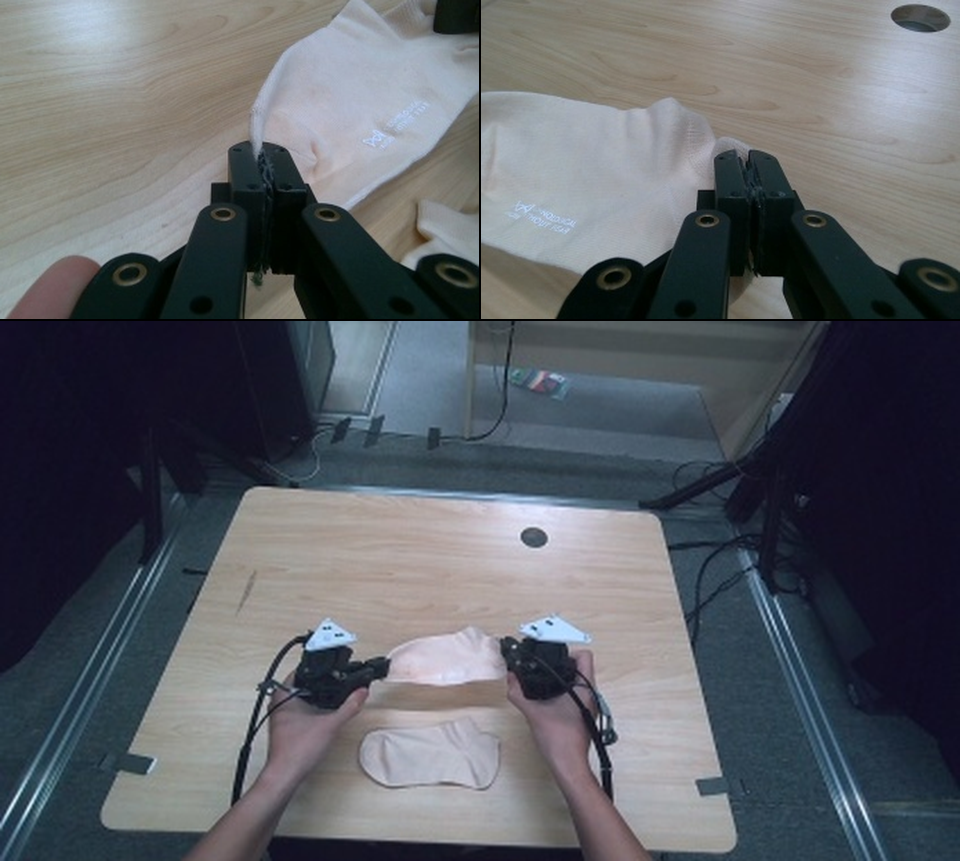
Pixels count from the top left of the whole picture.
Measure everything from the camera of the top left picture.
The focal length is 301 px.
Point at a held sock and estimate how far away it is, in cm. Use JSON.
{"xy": [363, 113], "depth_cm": 15.1}
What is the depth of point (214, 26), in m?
0.227
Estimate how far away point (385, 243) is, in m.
0.166
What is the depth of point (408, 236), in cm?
17.2
